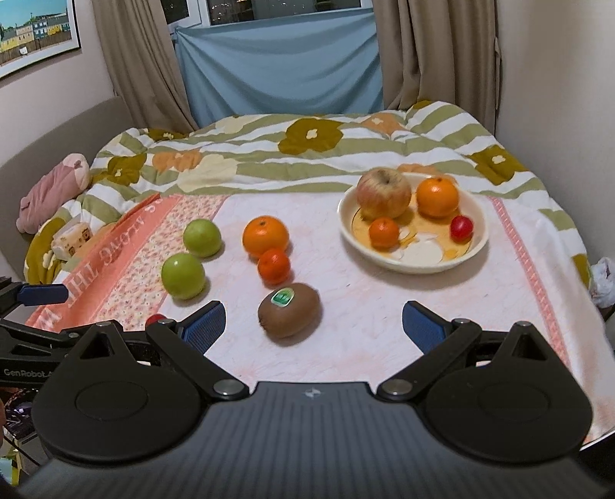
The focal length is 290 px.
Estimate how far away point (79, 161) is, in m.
0.826
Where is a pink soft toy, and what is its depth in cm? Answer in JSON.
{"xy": [69, 175], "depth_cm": 79.9}
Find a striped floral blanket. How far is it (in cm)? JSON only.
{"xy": [259, 153], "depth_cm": 104.0}
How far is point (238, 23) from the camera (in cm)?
121.6
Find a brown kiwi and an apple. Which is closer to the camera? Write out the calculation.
Brown kiwi: at (289, 309), depth ~ 25.3 cm
Apple: at (383, 189), depth ~ 33.9 cm
Comparison: 25.3 < 33.9
Closer: brown kiwi
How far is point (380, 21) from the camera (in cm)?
101.2
